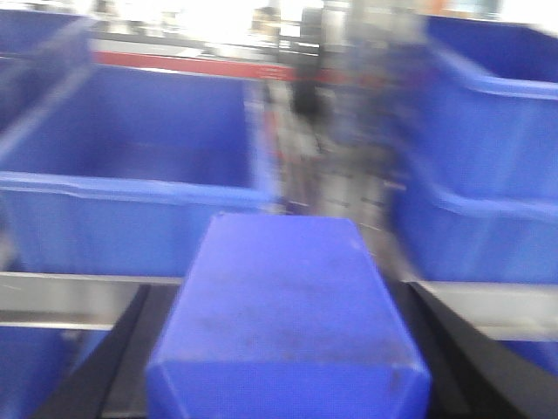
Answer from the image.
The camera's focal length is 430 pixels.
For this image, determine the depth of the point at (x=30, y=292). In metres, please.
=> 0.608 m
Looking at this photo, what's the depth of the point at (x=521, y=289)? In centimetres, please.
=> 68.8 cm
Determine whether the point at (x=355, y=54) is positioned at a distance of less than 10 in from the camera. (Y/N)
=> N
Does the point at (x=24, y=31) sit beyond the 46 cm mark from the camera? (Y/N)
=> Y
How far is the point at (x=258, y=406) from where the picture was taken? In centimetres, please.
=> 6.8 cm
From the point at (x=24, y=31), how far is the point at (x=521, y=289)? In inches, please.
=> 45.0 in
